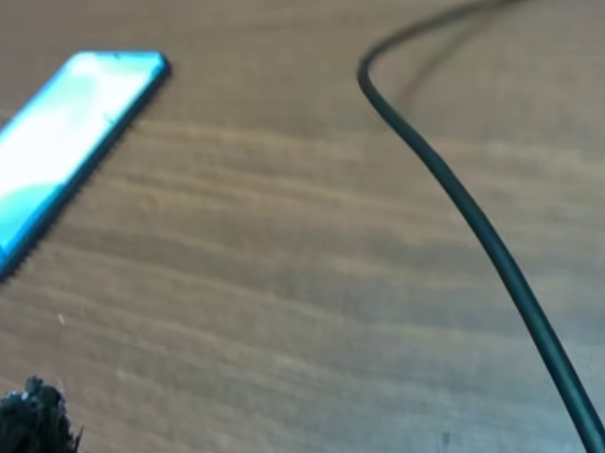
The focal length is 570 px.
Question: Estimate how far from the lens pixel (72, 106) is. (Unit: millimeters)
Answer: That's 333 millimeters.

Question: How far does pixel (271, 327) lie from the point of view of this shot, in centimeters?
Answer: Around 21.2 centimeters.

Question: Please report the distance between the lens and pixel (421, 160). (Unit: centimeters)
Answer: 24.3 centimeters or so.

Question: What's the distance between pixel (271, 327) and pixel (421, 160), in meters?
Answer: approx 0.095 meters

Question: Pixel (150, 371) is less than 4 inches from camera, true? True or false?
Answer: false

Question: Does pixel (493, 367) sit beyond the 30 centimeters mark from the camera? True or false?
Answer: false

